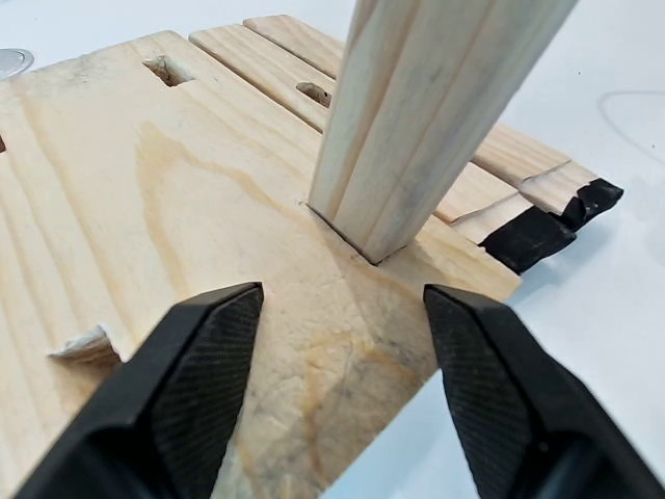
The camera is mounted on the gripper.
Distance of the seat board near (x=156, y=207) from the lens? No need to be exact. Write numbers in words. Four inches
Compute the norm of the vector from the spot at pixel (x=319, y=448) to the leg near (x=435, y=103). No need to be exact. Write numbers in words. Three inches
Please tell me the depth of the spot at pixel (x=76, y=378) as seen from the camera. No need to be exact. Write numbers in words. Three inches
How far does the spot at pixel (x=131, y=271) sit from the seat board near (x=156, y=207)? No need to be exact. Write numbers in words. One inch
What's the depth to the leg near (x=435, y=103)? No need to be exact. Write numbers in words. Three inches
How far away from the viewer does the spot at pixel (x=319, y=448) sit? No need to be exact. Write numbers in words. Three inches
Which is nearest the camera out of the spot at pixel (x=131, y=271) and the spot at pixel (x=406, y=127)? The spot at pixel (x=406, y=127)
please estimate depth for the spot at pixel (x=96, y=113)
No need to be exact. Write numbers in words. Five inches
